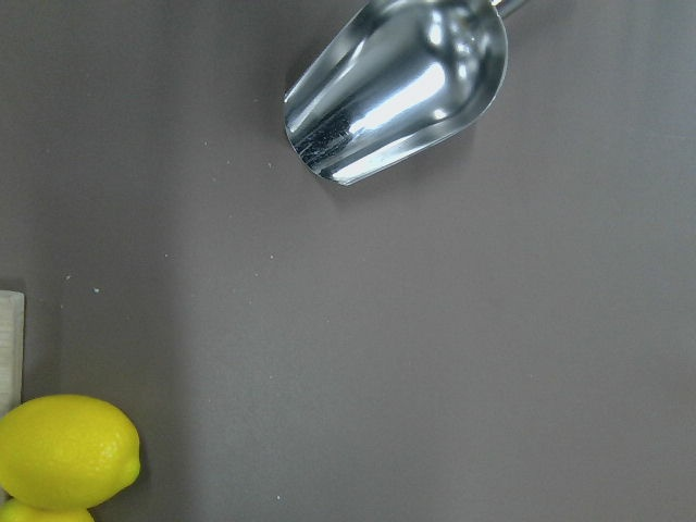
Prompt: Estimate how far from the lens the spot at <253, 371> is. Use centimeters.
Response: roughly 35.6cm

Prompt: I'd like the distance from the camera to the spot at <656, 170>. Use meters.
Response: roughly 0.375m

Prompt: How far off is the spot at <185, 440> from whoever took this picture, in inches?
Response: roughly 14.0in

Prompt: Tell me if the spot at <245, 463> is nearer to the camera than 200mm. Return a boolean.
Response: false

